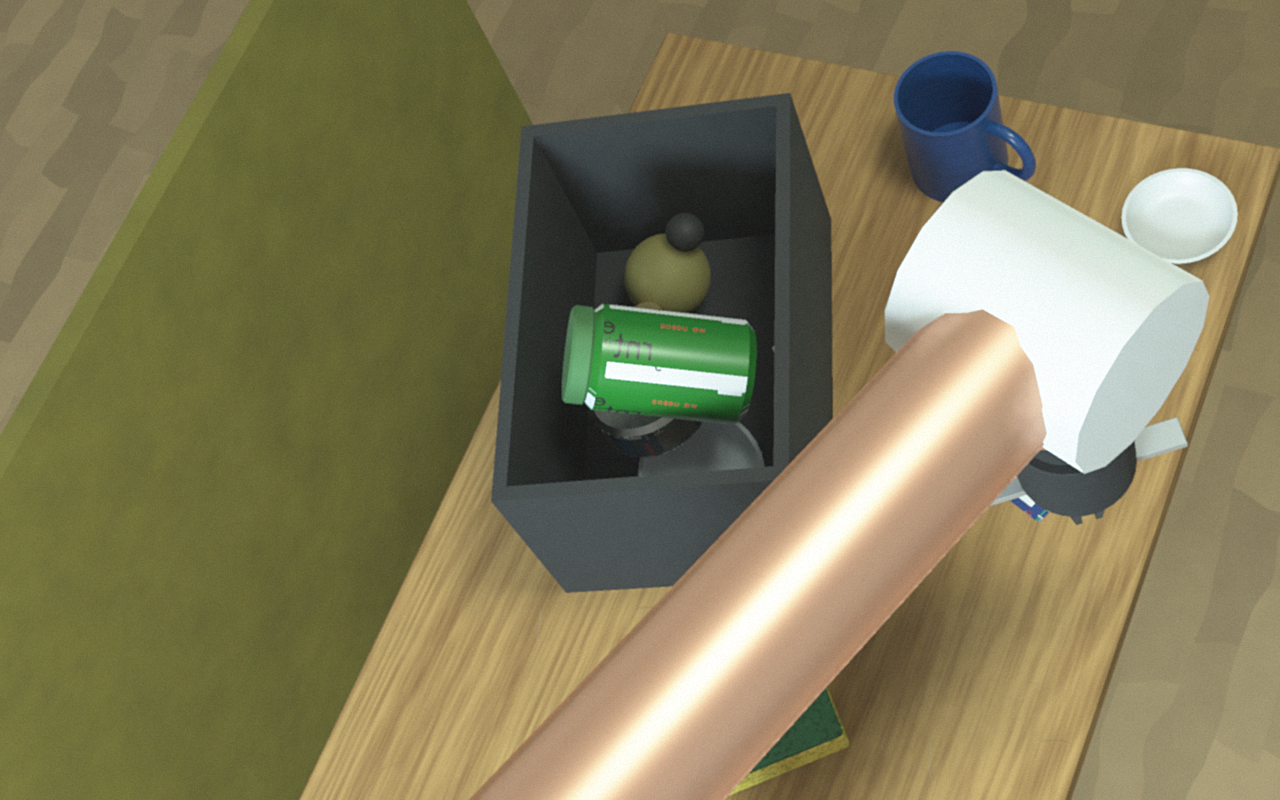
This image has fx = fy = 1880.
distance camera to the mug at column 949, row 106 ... 1.5 m
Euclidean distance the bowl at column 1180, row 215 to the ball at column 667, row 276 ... 0.4 m
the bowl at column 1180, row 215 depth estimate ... 1.4 m
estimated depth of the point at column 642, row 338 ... 1.3 m
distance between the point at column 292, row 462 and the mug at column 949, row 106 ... 0.6 m
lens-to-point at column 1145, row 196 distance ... 1.4 m
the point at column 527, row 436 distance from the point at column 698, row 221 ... 0.2 m
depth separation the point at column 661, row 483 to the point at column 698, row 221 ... 0.2 m
